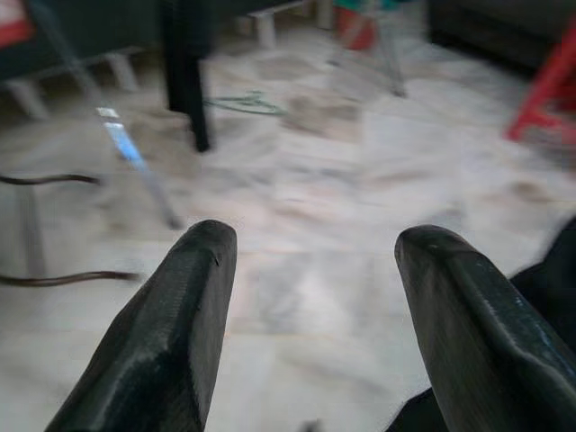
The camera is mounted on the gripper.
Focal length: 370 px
(1) What depth does the camera see the surface at x=305, y=331 at?
Solution: approx. 869 mm
(2) What depth does the camera see the surface at x=373, y=319 at?
Solution: approx. 878 mm
(3) What depth does the camera see the surface at x=321, y=348 at?
Solution: approx. 845 mm
(4) What depth does the camera see the surface at x=192, y=44 at?
Solution: approx. 946 mm
